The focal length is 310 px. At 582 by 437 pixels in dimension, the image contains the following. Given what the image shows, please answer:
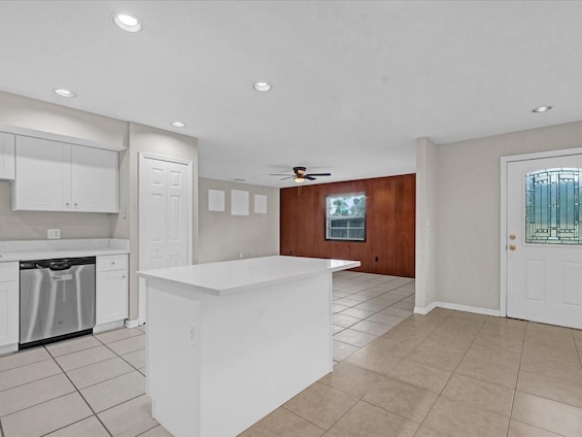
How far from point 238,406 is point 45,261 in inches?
101

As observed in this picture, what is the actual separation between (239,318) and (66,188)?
2913 millimetres

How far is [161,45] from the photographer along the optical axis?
2.18m

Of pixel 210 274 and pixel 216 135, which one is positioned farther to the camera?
pixel 216 135

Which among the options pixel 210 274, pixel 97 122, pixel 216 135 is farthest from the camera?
pixel 216 135

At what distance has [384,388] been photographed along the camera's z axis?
2377 millimetres

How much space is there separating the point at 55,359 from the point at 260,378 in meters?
2.16

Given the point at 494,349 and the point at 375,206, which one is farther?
the point at 375,206

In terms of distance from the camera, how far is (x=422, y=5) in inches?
69.6

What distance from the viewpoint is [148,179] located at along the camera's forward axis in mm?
3867

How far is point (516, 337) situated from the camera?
3410 mm

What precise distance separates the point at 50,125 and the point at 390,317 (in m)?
4.53

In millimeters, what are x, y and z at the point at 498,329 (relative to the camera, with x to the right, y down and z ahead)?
(2454, 1312, 3676)

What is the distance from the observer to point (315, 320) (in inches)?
96.8

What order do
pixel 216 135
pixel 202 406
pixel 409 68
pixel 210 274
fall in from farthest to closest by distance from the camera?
pixel 216 135
pixel 409 68
pixel 210 274
pixel 202 406

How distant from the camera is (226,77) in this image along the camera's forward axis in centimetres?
268

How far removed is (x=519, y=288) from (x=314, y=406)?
11.2ft

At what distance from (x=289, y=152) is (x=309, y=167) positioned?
1.51 m

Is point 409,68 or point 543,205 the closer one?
point 409,68

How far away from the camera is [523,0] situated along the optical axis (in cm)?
173

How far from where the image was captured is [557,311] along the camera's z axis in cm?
377

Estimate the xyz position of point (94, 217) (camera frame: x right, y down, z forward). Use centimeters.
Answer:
(-246, -1, 390)

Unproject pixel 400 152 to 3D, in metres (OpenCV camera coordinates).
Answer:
(1.86, -1.13, 5.28)
